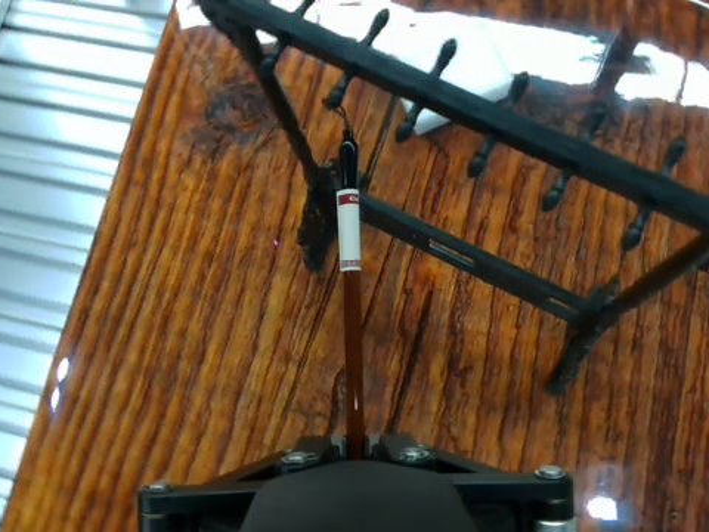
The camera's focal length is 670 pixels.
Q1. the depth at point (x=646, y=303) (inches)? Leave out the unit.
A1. 23.6

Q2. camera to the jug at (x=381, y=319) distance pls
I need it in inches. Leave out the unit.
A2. Not in frame.

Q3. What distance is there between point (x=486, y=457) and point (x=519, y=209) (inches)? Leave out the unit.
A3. 9.1

